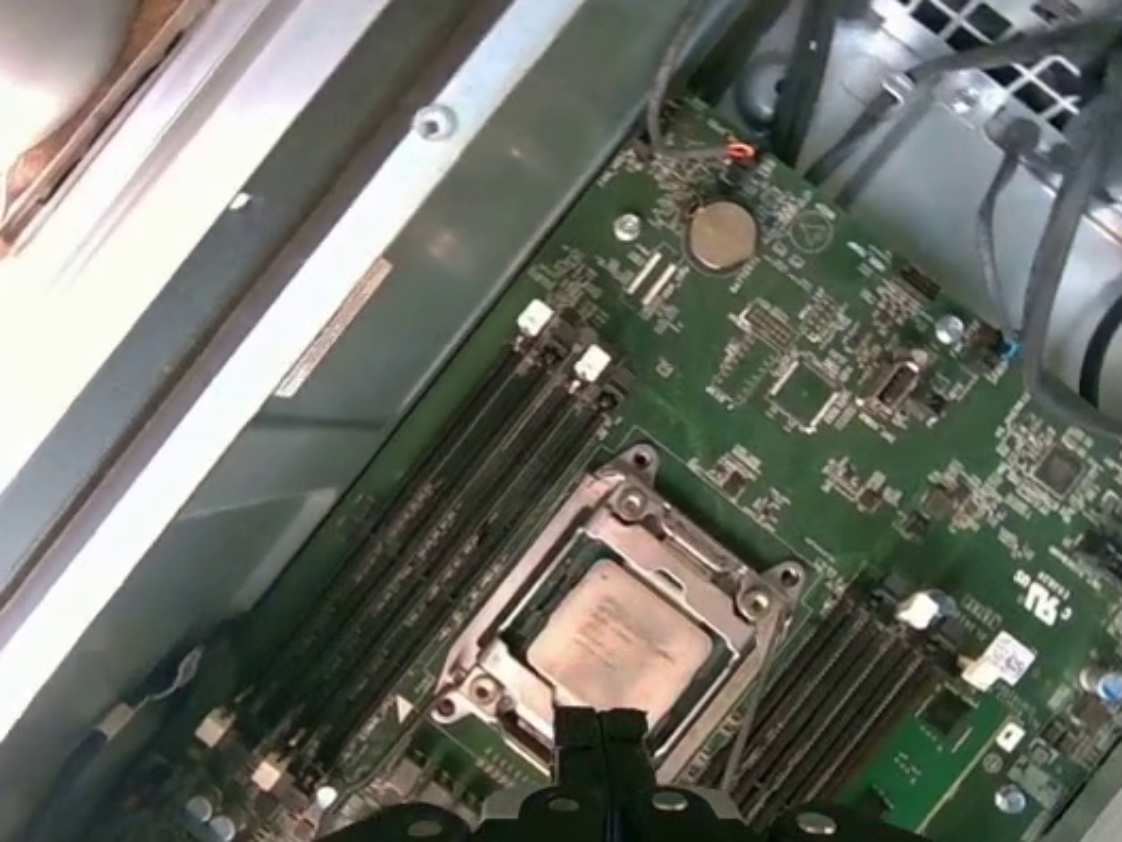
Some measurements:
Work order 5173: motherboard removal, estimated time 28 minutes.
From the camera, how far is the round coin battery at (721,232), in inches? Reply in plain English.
The distance between the lens and the round coin battery at (721,232) is 9.7 inches.
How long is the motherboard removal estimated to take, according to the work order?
28 minutes
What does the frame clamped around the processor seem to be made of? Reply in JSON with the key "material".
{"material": "metal"}
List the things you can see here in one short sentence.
There is a green motherboard, a processor in its socket, memory slots, a coin battery, dark cables, a metal case and a black gripper.
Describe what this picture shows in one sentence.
A gripper reaches over a green circuit board inside an open computer case, with its tips near the processor.
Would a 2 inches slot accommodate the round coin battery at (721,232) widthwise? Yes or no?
Yes.
